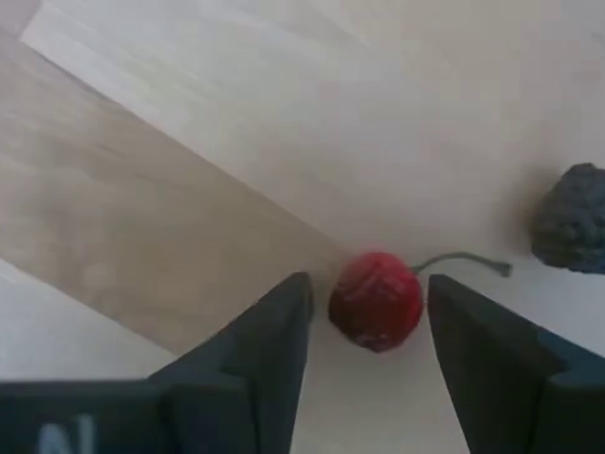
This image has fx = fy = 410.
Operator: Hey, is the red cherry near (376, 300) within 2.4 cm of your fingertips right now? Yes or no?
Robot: Yes
